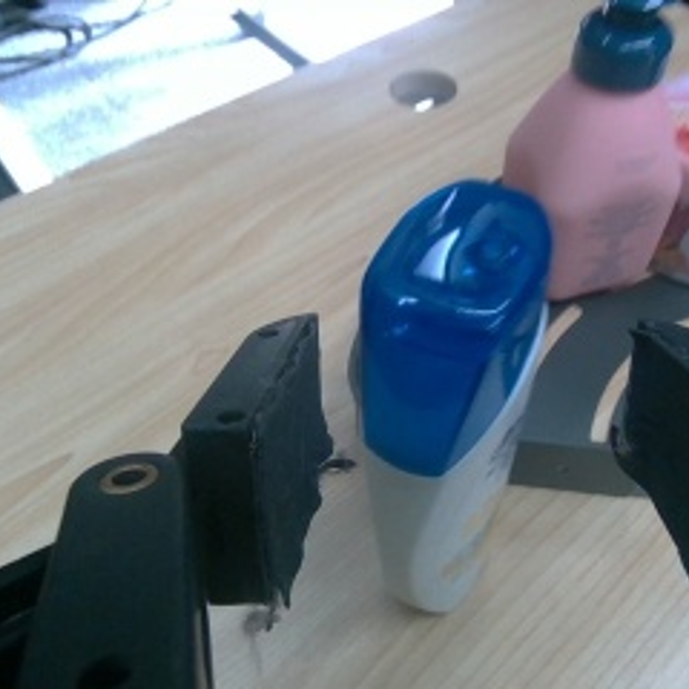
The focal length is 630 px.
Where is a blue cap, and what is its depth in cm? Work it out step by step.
Pixel: (452, 394)
Edge pixels: (385, 459), (500, 186)
Size in pixels = √((500 − 385)² + (459 − 186)²) = 296 px
True size ≈ 6.4 cm
Depth = focal length × true size ÷ size in pixels = 630 × 6.4 ÷ 296 = 13.6 cm
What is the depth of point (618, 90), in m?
0.247
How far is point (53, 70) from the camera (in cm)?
159.4
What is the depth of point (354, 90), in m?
0.453
